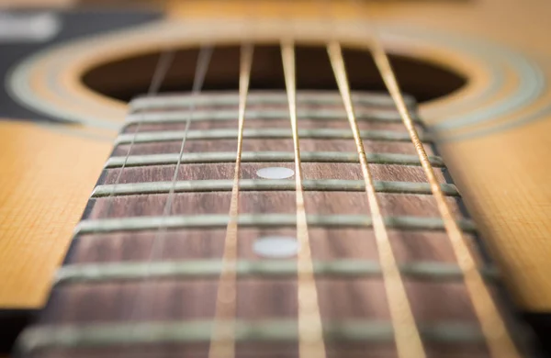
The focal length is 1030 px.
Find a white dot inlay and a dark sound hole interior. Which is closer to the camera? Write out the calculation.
White dot inlay: at (276, 247), depth ≈ 13.5 cm
Dark sound hole interior: at (270, 73), depth ≈ 26.0 cm
Compare the depths: 13.5 < 26.0
Answer: white dot inlay
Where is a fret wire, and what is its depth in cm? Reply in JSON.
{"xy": [241, 333], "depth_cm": 11.9}
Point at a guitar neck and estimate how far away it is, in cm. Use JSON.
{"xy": [188, 220], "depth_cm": 14.1}
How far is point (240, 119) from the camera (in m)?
0.186
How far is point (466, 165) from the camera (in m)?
0.178
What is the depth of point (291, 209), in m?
0.144
